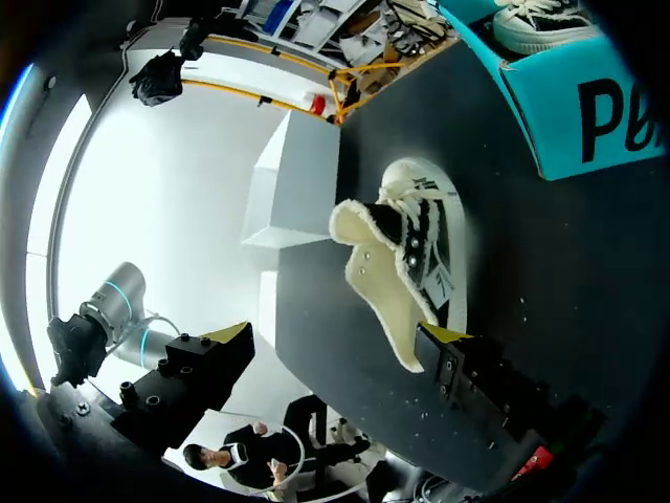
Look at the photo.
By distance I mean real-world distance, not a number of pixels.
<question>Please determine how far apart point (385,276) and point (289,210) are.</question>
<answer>25.8 cm</answer>
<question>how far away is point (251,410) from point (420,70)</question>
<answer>211.9 cm</answer>
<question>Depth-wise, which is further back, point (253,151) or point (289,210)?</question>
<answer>point (253,151)</answer>
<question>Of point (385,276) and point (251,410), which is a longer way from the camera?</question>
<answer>point (251,410)</answer>
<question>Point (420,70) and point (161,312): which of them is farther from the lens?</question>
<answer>point (161,312)</answer>
